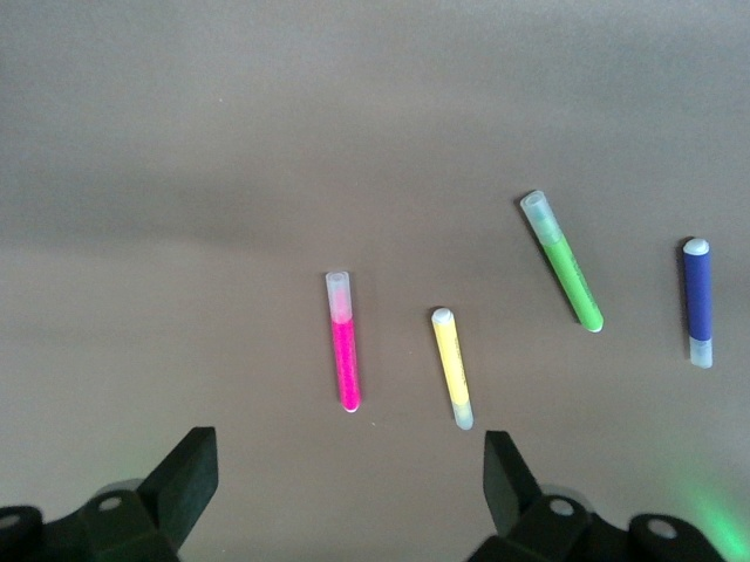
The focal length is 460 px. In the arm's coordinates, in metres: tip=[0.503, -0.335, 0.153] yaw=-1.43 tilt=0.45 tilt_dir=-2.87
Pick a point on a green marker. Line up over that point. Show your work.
Green marker: at (534, 205)
Spot straight below the gripper: (345, 254)
Offset right in the image ≈ 0.121 m
Offset up in the image ≈ 0.032 m
Image right, in the arm's axes = (cos(yaw), sin(yaw)) = (cos(-1.43), sin(-1.43)) = (0.140, -0.990)
Image up, in the arm's axes = (-sin(yaw), cos(yaw)) = (0.990, 0.140)
Move = offset right · image right + offset up · image up = 0.121 · (0.140, -0.990) + 0.032 · (0.990, 0.140) = (0.049, -0.115) m
Goal = tip + move = (0.503, -0.335) + (0.049, -0.115) = (0.552, -0.450) m
Distance to move = √(0.049² + (-0.115)²) = 0.125 m
Lined up before the move (within 0.02 m)? 0.125 ≥ 0.02, so no
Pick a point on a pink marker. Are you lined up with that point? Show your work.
Pink marker: at (336, 280)
Spot straight below the gripper: (345, 254)
Offset right in the image ≈ -0.007 m
Offset up in the image ≈ -0.017 m
Image right, in the arm's axes = (cos(yaw), sin(yaw)) = (cos(-1.43), sin(-1.43)) = (0.140, -0.990)
Image up, in the arm's axes = (-sin(yaw), cos(yaw)) = (0.990, 0.140)
Move = offset right · image right + offset up · image up = -0.007 · (0.140, -0.990) + (-0.017) · (0.990, 0.140) = (-0.018, 0.005) m
Goal = tip + move = (0.503, -0.335) + (-0.018, 0.005) = (0.485, -0.330) m
Distance to move = √((-0.018)² + 0.005²) = 0.019 m
Lined up (within 0.02 m)? 0.019 < 0.02, so yes
